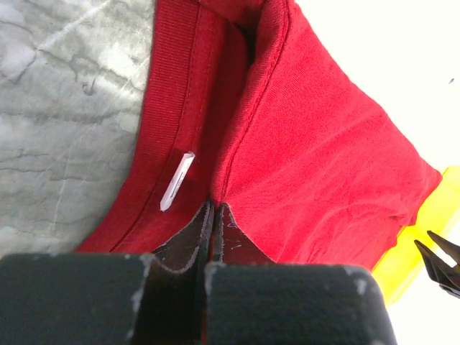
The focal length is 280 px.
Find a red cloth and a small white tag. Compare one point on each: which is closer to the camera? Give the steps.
Red cloth: at (320, 179), depth ≈ 22.9 cm
Small white tag: at (184, 165), depth ≈ 12.8 cm
Comparison: 12.8 < 22.9
Answer: small white tag
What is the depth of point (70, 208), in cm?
11.6
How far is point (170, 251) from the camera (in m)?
0.081
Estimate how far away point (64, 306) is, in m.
0.030
